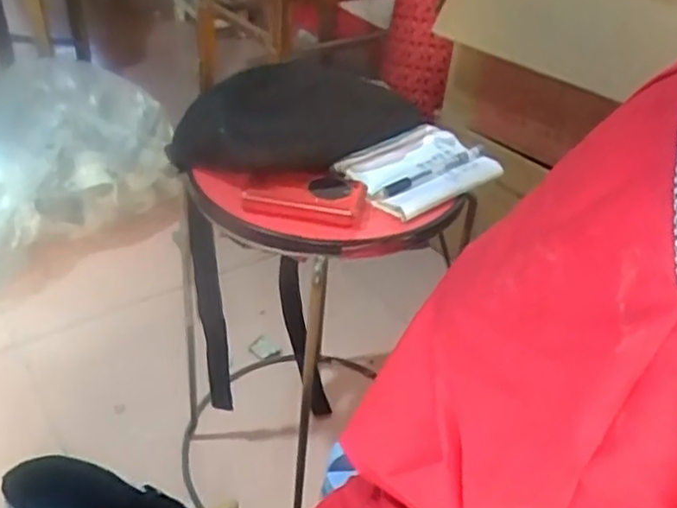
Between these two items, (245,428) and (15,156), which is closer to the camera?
(245,428)

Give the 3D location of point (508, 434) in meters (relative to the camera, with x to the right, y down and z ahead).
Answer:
(0.074, 0.078, 0.291)

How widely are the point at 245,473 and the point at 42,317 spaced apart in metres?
0.459

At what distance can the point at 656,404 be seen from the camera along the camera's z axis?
242 millimetres

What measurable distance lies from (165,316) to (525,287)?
3.438 ft

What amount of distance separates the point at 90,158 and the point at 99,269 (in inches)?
11.23

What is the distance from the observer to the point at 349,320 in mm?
1253

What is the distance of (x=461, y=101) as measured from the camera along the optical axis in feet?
3.904

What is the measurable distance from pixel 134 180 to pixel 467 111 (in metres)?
0.661

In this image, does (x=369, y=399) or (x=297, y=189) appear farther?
(x=297, y=189)

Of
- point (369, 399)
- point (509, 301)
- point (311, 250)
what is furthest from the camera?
point (311, 250)

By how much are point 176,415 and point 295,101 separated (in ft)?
2.586

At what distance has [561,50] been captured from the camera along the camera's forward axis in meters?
1.347

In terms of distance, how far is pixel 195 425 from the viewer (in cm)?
98.7

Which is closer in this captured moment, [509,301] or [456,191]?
[509,301]

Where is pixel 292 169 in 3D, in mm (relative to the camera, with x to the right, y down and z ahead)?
(-46, -84, 670)

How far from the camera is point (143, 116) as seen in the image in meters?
1.524

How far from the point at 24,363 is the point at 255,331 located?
15.77 inches

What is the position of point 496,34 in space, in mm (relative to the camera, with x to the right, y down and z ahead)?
(295, -409, 1252)

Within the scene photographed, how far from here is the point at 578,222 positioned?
0.943ft

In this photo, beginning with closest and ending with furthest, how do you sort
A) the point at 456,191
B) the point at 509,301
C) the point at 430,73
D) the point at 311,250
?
1. the point at 509,301
2. the point at 311,250
3. the point at 456,191
4. the point at 430,73

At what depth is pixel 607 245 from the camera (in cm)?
27.2

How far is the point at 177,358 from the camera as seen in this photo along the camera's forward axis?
1274mm
